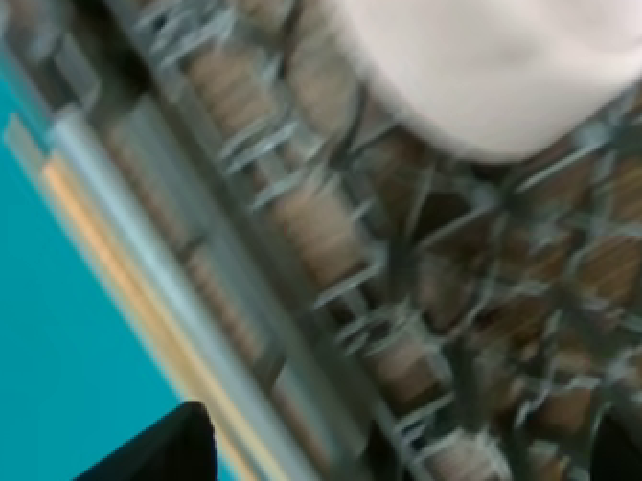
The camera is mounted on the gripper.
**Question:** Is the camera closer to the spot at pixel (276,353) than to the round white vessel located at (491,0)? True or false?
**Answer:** false

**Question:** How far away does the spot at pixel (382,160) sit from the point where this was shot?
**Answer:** Depth: 10.7 in.

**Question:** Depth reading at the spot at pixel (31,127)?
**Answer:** The spot at pixel (31,127) sits about 11.9 in away.

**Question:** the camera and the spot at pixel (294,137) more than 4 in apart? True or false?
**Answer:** true

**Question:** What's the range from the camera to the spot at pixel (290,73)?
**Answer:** Depth: 10.7 in.

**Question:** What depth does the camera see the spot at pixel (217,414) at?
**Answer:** Somewhere near 12.7 in.

